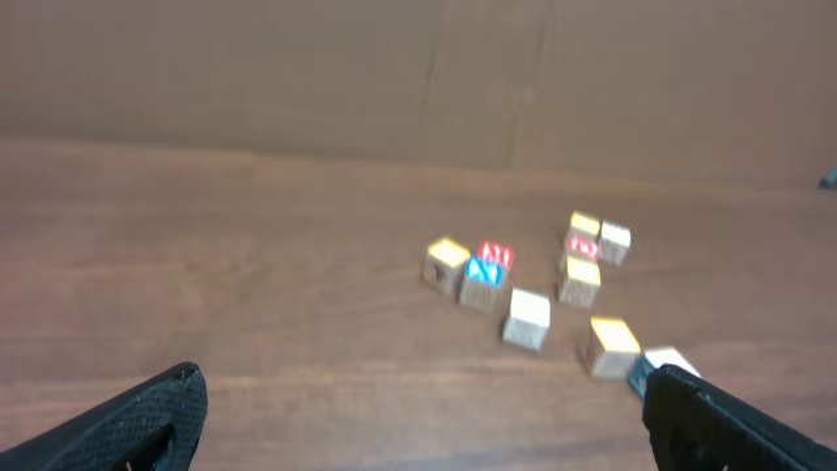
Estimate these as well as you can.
Query: If the yellow block at 611,329 were pushed sideways toward the image's nearest edge, would it go right or left?
a) left
b) right
Result: b
Query: Hooking the yellow block at 611,329 and towing it rightward across the picture would take it which way, toward the centre or away from the centre?
a) away from the centre
b) toward the centre
Result: a
